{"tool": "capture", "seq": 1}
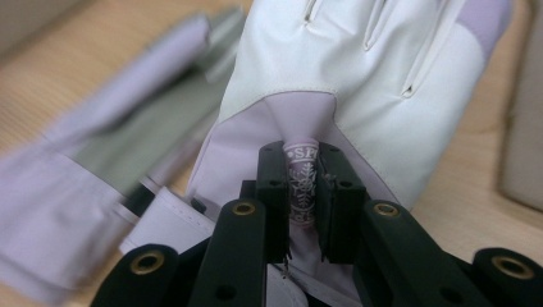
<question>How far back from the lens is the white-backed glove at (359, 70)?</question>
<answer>It's roughly 9.9 centimetres from the lens.</answer>
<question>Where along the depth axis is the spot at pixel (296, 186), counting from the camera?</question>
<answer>The spot at pixel (296, 186) sits about 8.8 centimetres away.</answer>
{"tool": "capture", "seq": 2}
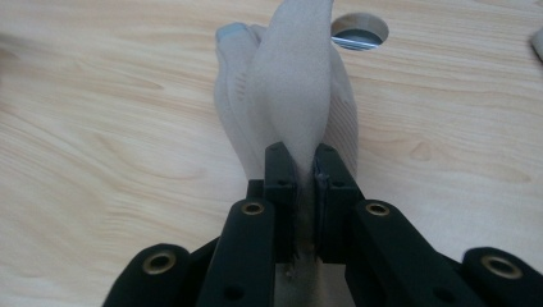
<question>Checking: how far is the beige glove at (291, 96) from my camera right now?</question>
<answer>The depth is 12.9 centimetres.</answer>
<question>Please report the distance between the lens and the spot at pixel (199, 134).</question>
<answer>About 20.4 centimetres from the camera.</answer>
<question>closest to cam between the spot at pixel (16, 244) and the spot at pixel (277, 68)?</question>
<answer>The spot at pixel (277, 68) is closer to the camera.</answer>
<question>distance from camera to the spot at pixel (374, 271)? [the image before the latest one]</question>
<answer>Somewhere near 6.6 centimetres.</answer>
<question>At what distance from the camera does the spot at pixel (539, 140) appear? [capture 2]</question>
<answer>That's 17.1 centimetres.</answer>
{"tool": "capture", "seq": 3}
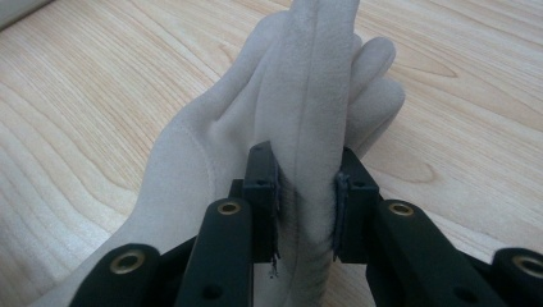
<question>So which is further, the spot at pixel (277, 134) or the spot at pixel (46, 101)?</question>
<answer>The spot at pixel (46, 101) is farther.</answer>
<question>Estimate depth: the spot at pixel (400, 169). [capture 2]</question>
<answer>About 17.3 centimetres.</answer>
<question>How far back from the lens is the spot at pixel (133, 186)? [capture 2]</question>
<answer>Roughly 18.9 centimetres.</answer>
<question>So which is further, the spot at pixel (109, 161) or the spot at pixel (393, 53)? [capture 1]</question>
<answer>The spot at pixel (109, 161) is further.</answer>
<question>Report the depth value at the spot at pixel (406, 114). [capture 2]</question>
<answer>It's roughly 19.2 centimetres from the lens.</answer>
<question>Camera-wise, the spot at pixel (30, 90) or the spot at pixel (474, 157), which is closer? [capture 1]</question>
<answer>Going with the spot at pixel (474, 157).</answer>
